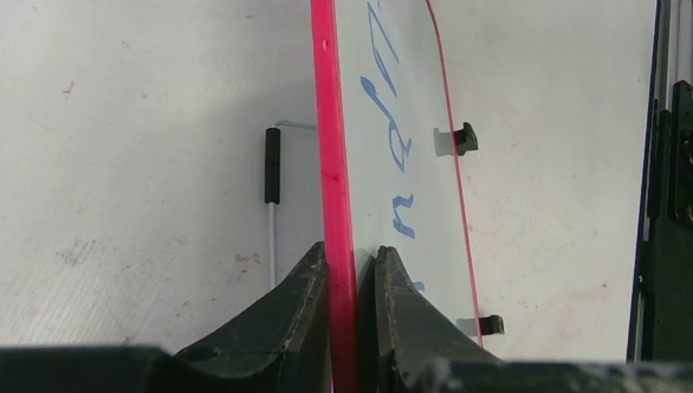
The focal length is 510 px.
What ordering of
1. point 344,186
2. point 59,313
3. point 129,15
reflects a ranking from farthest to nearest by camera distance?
point 129,15 → point 59,313 → point 344,186

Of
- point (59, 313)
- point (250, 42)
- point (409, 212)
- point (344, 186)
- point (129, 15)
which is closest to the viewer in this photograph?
point (344, 186)

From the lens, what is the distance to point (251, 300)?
327 millimetres

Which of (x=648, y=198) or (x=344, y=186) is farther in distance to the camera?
(x=648, y=198)

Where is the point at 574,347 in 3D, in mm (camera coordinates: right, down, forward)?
(195, 129, 426)

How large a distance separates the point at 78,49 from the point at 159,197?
0.106 meters

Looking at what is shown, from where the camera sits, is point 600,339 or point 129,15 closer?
point 129,15

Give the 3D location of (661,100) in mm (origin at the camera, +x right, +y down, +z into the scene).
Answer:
(381, -117, 595)

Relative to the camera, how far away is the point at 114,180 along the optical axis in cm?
31.4

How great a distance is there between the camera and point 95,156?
0.314 metres

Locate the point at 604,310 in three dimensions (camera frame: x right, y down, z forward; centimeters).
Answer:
(23.7, 10.5, 45.4)

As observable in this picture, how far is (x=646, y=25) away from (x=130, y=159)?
630 millimetres

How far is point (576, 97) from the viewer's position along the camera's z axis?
1.726 ft

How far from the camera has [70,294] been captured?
288 millimetres

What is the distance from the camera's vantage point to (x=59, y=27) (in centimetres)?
32.6

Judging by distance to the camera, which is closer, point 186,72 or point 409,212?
point 409,212

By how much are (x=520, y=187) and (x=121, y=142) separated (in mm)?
325

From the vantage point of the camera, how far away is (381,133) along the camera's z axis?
6.90 inches

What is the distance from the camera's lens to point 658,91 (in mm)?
596

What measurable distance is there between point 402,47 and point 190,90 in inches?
6.91

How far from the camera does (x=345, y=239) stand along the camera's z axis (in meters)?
0.125

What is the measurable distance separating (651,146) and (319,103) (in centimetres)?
55.2

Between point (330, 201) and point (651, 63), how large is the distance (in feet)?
2.081
